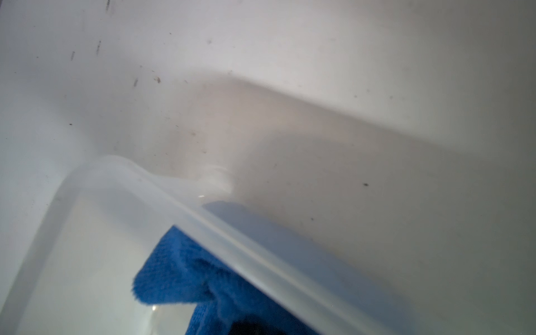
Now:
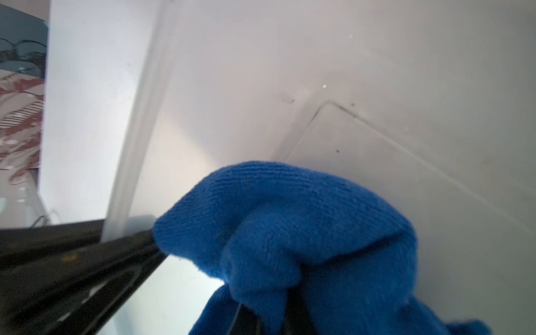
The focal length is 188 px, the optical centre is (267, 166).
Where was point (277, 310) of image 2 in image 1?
moved
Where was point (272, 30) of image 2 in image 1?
[143, 157]
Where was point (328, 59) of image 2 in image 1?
[176, 178]
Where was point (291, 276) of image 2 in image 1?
moved
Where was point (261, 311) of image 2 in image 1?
on the gripper
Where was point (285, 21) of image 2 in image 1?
[150, 153]
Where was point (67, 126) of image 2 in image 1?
out of view
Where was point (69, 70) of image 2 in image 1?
out of view
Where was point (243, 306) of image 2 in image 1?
on the gripper
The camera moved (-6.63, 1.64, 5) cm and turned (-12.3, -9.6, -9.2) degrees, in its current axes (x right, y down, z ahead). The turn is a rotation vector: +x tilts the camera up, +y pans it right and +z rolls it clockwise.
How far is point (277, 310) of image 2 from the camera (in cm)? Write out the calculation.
Match in image 1: it moved, so can't triangulate
Estimated depth ≈ 6.4 cm
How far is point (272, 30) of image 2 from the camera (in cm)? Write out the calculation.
Match in image 1: (143, 157)
Lens distortion: small, but non-square pixels can throw off triangulation
Estimated depth ≈ 9.8 cm
